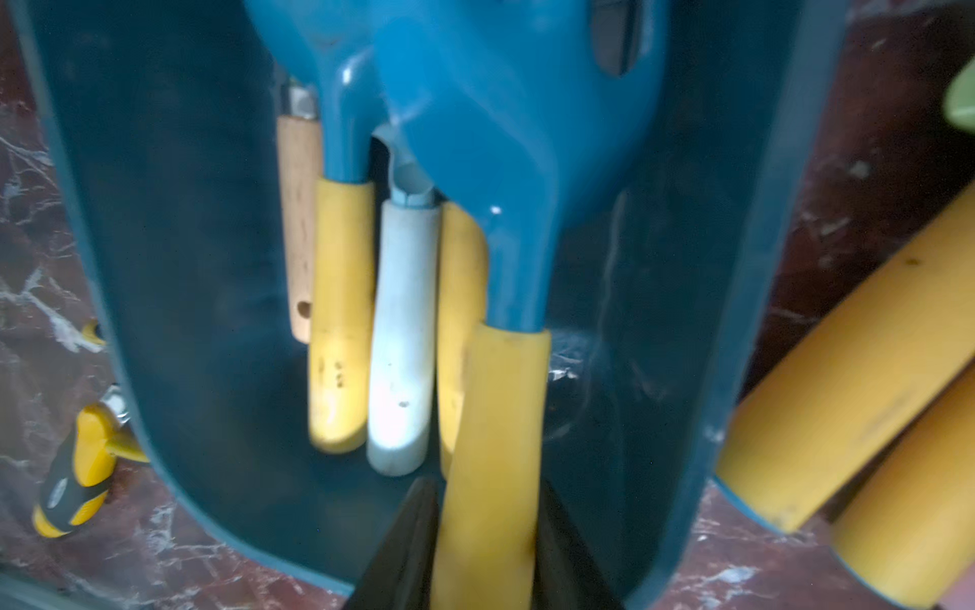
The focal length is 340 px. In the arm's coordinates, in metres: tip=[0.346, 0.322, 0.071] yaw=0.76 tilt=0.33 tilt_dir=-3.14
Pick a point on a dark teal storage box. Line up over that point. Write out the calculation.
Dark teal storage box: at (150, 77)
Spot straight below the gripper: (480, 495)
Offset right in the image ~ -0.101 m
Offset up in the image ~ 0.107 m
Image right, in the arm's axes = (cos(yaw), sin(yaw)) = (cos(0.76), sin(0.76)) = (0.725, 0.689)
Image up, in the arm's axes = (-sin(yaw), cos(yaw)) = (-0.689, 0.725)
Move = offset right * image right + offset up * image up = -0.101 * (0.725, 0.689) + 0.107 * (-0.689, 0.725) = (-0.147, 0.008) m
Goal = tip + move = (0.346, 0.322) + (-0.147, 0.008) = (0.199, 0.330) m
Length of the move = sqrt((-0.147)**2 + 0.008**2) = 0.147 m
Already lined up (within 0.02 m)? 0.147 >= 0.02, so no
